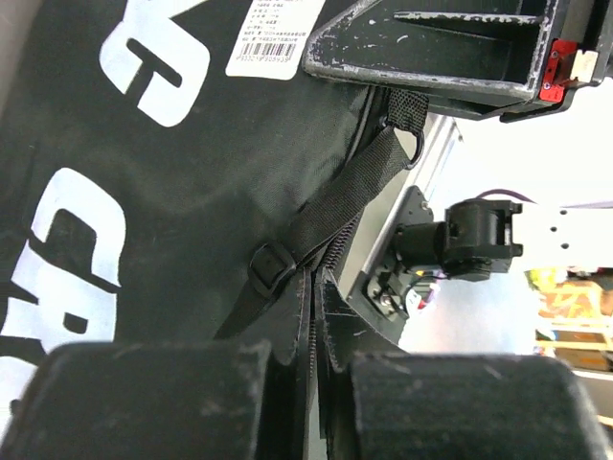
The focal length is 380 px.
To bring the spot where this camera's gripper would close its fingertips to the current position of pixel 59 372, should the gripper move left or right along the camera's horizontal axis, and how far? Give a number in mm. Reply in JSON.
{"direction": "left", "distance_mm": 23}

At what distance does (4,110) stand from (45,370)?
0.837ft

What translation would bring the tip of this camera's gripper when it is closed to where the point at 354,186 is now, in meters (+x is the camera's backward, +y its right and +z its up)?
(0.008, 0.015, 0.036)

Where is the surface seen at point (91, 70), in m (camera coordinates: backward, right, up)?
(-0.228, -0.136, 0.099)

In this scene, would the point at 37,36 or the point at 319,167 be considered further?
the point at 37,36

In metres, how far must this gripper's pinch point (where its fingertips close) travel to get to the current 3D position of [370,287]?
0.316

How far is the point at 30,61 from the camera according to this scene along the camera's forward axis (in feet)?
0.732

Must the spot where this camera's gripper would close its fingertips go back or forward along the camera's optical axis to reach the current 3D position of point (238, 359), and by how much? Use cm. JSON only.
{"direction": "back", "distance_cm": 11.5}

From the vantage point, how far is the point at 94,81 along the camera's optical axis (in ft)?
0.748

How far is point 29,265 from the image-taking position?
0.731 feet

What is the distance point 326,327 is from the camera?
89 millimetres

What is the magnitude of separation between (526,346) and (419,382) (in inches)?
39.03

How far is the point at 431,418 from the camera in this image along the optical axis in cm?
3.0

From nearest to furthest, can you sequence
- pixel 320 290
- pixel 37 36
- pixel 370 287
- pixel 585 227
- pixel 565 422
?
pixel 565 422 < pixel 320 290 < pixel 37 36 < pixel 585 227 < pixel 370 287

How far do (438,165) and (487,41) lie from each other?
519mm

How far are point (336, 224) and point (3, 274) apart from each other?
0.682ft

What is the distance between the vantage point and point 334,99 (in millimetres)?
151

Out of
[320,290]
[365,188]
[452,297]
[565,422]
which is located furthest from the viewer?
[452,297]

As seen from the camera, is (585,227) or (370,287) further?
(370,287)

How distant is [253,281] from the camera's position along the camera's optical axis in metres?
0.154

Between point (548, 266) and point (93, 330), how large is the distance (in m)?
0.411

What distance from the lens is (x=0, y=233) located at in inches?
8.50

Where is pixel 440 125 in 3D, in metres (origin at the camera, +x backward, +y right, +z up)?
(-0.646, 0.223, 0.183)

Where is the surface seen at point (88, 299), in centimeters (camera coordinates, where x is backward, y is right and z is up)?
(-23.3, -14.0, -4.3)

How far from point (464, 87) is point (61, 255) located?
0.780ft

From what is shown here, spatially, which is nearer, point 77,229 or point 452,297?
point 77,229

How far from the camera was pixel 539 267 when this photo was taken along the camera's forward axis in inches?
15.31
